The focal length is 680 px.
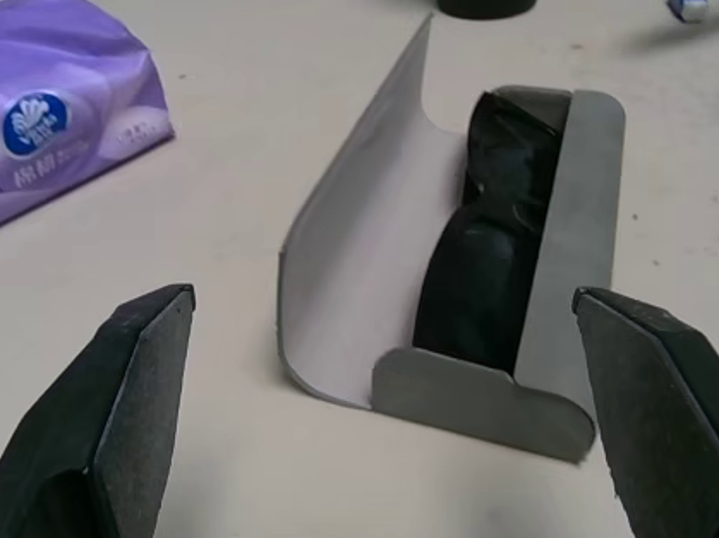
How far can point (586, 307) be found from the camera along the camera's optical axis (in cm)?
12.3

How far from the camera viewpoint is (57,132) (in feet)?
0.819

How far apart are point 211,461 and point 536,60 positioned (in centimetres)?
26.7

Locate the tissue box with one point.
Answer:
(2, 139)

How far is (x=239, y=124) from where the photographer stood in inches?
12.42

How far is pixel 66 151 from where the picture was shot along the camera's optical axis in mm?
257

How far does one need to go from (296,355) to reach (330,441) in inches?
1.09

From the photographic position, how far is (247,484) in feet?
0.579

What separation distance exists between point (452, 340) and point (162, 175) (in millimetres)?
161

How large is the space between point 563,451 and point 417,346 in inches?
1.78

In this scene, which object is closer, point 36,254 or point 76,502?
point 76,502

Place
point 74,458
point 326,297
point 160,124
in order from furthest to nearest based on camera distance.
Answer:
1. point 160,124
2. point 326,297
3. point 74,458

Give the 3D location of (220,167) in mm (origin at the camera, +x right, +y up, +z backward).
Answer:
(-60, 45, -288)

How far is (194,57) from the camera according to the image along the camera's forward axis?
1.232 ft

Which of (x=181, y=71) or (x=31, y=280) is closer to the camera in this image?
(x=31, y=280)

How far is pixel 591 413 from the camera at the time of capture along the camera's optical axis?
16.4cm

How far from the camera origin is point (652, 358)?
97mm

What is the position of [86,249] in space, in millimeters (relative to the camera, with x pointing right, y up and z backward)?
(-104, 8, -250)
